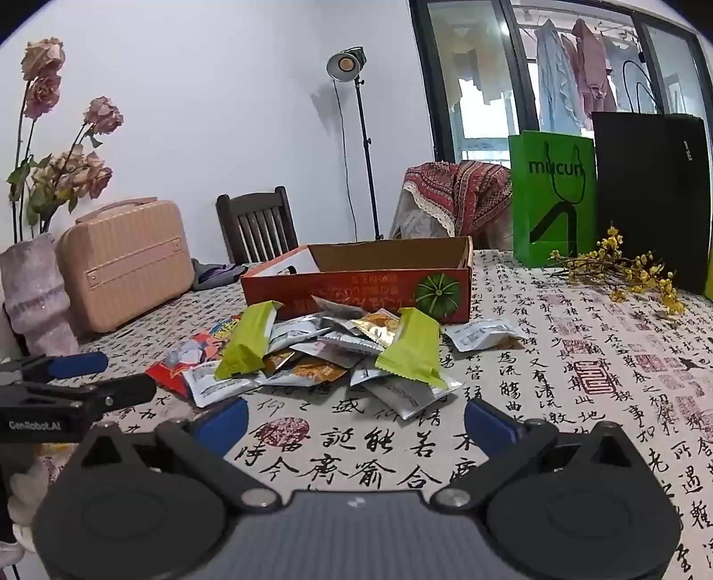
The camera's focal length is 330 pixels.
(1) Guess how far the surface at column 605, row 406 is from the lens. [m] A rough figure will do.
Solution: 0.22 m
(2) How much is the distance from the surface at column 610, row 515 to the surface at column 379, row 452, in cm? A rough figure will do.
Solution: 20 cm
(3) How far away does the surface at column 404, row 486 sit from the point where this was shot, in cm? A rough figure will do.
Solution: 20 cm
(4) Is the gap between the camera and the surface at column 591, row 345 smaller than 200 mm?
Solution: no
